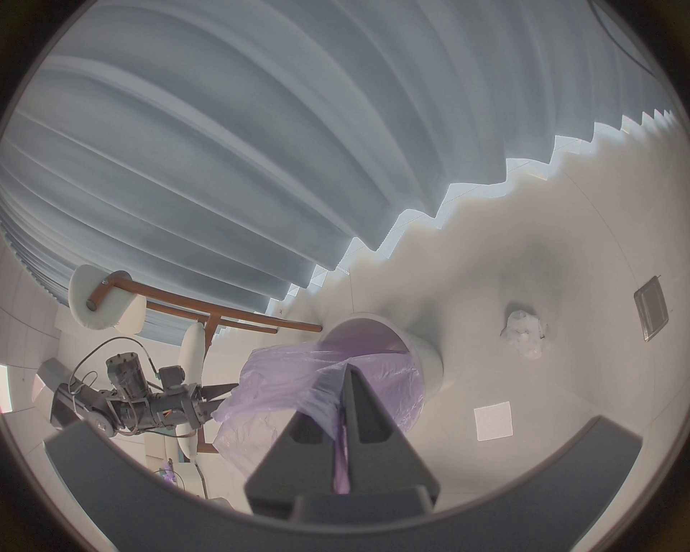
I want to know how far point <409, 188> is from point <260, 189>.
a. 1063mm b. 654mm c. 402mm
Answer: c.
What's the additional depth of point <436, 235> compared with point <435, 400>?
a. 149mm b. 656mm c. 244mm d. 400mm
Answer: a.
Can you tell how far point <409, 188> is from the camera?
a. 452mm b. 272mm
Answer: a.
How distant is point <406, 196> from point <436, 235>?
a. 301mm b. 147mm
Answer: b.
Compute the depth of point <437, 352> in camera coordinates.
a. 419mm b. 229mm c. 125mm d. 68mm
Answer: a.
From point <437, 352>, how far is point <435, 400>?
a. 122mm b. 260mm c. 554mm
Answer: a.
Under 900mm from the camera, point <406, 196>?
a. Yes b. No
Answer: a.
